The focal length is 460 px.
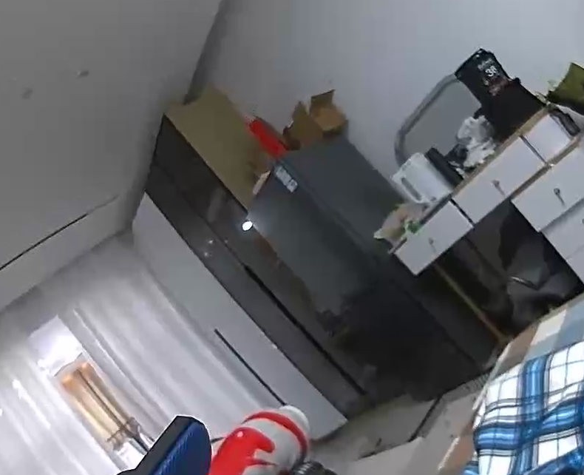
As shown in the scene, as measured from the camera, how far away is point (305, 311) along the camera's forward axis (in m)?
2.481

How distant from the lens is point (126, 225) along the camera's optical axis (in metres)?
3.573

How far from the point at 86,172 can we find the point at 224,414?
1839mm

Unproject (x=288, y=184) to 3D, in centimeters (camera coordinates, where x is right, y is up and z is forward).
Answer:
(-1.9, 24.0, 209.4)

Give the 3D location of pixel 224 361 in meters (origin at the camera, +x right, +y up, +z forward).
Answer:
(-0.508, -0.867, 3.193)

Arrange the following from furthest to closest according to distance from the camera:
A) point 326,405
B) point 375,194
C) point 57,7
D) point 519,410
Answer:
point 326,405 > point 375,194 > point 57,7 > point 519,410

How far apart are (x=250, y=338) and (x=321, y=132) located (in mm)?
1393

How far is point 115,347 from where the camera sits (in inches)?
118.77

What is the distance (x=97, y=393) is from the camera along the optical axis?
109.93 inches

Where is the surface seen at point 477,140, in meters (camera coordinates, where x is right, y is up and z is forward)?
(0.697, 0.389, 1.634)

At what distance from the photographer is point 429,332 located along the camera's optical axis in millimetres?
1950

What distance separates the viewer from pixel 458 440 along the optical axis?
1.909ft

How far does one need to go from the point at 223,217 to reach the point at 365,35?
125.8 cm

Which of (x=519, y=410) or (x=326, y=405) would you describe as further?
(x=326, y=405)

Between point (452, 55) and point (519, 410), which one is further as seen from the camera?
point (452, 55)

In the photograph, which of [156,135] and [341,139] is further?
[156,135]

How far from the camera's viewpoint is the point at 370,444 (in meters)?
2.164

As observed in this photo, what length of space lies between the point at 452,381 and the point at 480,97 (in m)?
1.312

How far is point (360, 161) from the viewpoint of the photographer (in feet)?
7.579

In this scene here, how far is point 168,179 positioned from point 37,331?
1.450 meters

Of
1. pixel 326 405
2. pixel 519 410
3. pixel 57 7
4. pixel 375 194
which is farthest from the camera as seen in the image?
pixel 326 405

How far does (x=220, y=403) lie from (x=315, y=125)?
193.8 centimetres

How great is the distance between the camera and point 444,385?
2041mm
